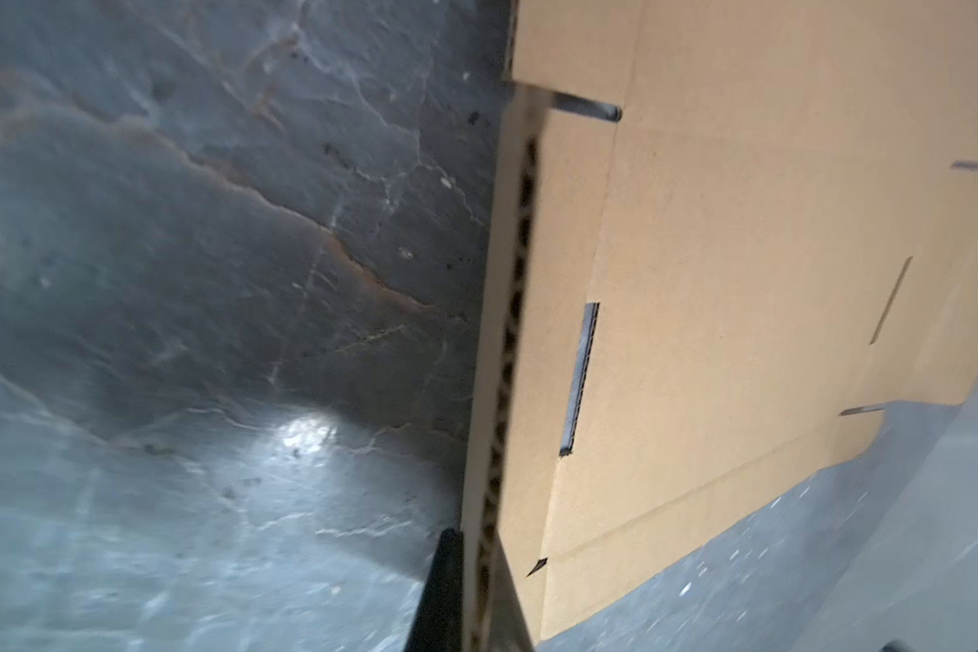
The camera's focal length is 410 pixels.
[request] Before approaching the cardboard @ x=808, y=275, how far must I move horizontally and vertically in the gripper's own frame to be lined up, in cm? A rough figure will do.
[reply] Right 15 cm, up 2 cm.
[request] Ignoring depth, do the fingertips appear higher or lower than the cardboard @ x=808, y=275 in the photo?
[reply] Lower.
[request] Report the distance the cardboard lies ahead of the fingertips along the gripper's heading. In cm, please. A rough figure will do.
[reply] 11 cm.
